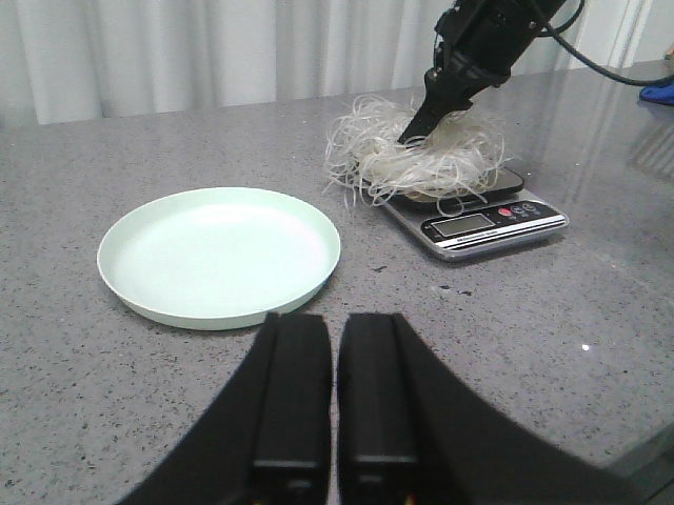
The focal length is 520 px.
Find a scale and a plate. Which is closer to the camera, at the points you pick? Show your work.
Scale: at (513, 218), depth ≈ 46.5 cm
Plate: at (212, 258), depth ≈ 41.6 cm
Depths: 41.6 < 46.5
Closer to the camera: plate
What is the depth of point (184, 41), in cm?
70.3
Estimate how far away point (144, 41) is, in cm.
67.5
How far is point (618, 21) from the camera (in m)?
1.060
